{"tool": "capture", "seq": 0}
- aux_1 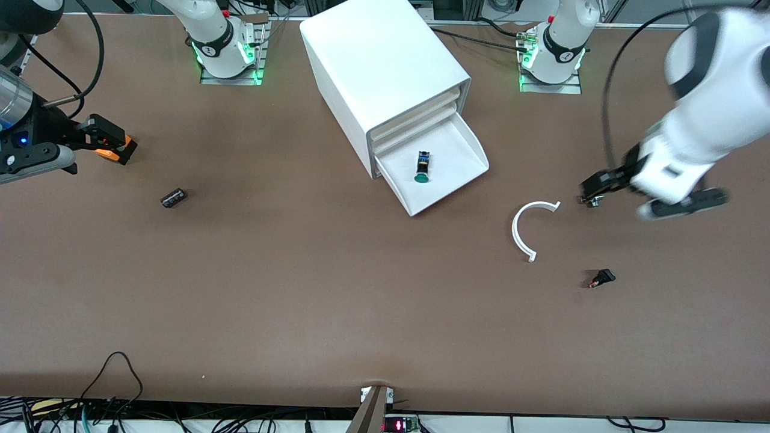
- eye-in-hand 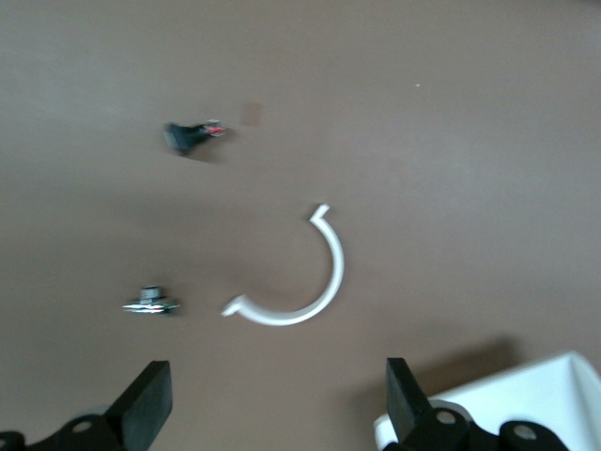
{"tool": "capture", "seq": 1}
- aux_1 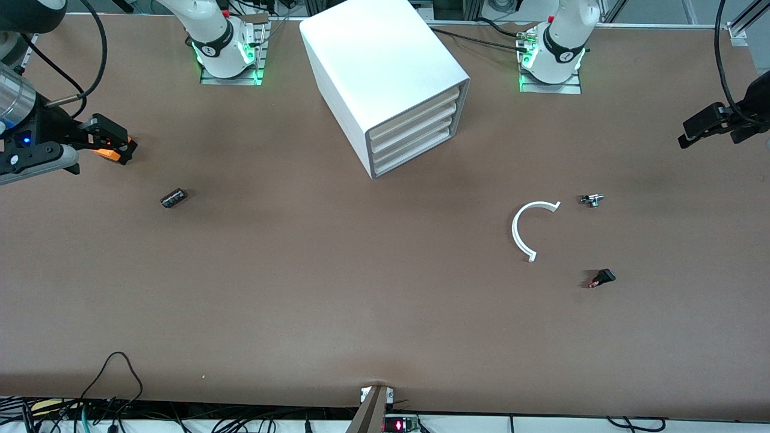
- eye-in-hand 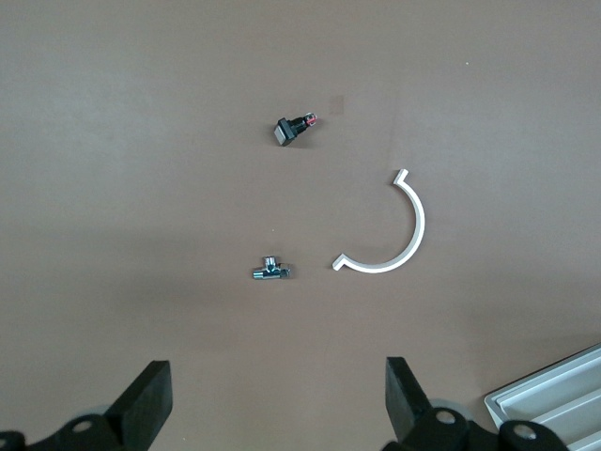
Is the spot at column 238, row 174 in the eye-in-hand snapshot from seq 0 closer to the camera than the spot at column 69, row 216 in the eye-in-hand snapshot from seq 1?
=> Yes.
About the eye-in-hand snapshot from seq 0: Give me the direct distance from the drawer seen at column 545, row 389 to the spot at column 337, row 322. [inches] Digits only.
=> 10.2
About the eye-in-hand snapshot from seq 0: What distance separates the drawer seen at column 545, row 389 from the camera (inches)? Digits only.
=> 17.0
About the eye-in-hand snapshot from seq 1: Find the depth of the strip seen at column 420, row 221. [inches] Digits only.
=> 23.1
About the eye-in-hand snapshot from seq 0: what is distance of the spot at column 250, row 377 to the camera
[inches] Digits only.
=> 20.2
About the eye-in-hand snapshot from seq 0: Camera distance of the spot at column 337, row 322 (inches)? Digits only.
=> 19.8
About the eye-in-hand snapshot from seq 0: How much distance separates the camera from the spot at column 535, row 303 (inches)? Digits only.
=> 19.7
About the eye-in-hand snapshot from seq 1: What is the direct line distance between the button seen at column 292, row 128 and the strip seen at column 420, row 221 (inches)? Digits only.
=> 9.9
